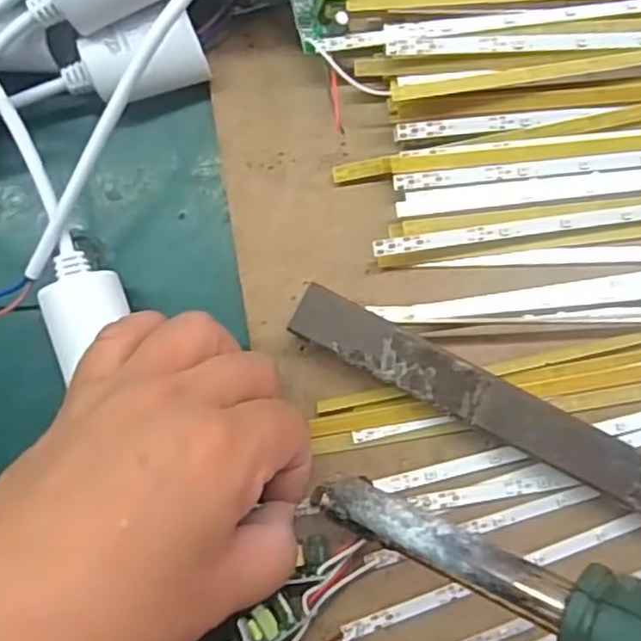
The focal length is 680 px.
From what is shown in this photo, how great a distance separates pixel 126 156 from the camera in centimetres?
28.2

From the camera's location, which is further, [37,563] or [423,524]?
[423,524]

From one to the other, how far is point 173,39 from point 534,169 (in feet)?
0.48

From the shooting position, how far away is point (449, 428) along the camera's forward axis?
0.26 meters

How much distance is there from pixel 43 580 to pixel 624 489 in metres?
0.18

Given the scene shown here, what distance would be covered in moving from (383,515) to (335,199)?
12.5 centimetres

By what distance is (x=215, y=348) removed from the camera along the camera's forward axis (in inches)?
9.43

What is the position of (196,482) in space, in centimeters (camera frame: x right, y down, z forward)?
(-3.2, 4.3, 19.1)

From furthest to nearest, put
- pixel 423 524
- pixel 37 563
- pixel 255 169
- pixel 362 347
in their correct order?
pixel 255 169 > pixel 362 347 > pixel 423 524 > pixel 37 563

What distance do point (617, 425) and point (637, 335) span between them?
0.04 meters

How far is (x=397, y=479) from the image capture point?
25.8cm

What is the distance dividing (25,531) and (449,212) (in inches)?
6.85

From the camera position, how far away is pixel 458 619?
0.828ft

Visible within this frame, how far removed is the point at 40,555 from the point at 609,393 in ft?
0.66

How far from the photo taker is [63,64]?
0.876ft

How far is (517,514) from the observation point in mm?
255

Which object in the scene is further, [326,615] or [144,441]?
[326,615]

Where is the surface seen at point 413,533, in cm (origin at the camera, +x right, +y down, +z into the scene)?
(2.9, 6.5, 21.0)

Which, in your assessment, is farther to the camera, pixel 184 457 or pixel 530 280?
pixel 530 280

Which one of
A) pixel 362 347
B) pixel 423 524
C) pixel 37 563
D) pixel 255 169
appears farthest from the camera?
pixel 255 169

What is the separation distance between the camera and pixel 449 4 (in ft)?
0.84

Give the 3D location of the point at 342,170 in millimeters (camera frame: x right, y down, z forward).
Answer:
(9, -60, 269)

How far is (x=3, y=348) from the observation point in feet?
0.92
